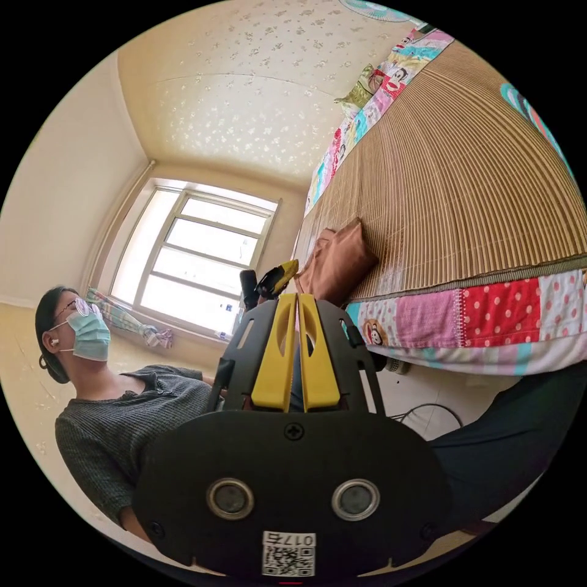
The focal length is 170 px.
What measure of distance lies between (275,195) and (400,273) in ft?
7.157

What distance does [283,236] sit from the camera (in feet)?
6.533

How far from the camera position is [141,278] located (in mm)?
1681

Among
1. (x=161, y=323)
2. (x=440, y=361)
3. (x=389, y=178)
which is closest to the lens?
(x=440, y=361)

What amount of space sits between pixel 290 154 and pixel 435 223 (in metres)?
1.929

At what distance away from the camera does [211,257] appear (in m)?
1.940

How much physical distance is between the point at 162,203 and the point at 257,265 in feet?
5.978

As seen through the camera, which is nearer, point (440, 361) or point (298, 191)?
point (440, 361)

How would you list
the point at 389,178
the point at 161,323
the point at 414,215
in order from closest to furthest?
the point at 414,215 < the point at 389,178 < the point at 161,323

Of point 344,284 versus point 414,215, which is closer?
point 414,215

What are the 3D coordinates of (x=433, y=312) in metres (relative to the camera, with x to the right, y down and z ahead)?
(0.209, 0.018, 0.201)

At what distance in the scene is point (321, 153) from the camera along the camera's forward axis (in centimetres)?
136.4

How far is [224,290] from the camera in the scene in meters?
1.970

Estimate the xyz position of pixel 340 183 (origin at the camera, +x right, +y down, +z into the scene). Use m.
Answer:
(0.245, -0.595, 0.735)

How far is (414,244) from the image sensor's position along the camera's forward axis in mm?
265

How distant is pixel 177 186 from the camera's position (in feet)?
5.911

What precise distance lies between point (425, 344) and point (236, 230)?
7.456 ft

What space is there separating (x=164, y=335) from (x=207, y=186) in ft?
6.301

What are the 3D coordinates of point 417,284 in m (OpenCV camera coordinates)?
(0.212, -0.027, 0.244)

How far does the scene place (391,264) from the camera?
321 mm

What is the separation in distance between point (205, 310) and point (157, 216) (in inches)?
62.47

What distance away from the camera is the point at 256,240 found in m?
2.110

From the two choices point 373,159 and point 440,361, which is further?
point 373,159
